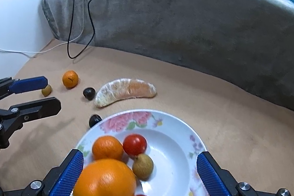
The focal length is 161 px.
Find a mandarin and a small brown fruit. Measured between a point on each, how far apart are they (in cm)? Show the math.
Mandarin: pixel (108, 148), depth ~ 19.1 cm
Small brown fruit: pixel (143, 167), depth ~ 18.2 cm
Gap across the image ~ 4.8 cm
Depth gap = 19.1 - 18.2 = 0.9 cm
Distance = sqrt(gap across the image**2 + depth gap**2) = sqrt(4.8**2 + 0.9**2) = 4.9 cm
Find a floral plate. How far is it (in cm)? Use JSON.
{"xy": [174, 127], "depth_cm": 21.2}
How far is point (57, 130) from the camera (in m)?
0.263
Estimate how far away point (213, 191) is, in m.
0.077
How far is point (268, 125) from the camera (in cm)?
21.0
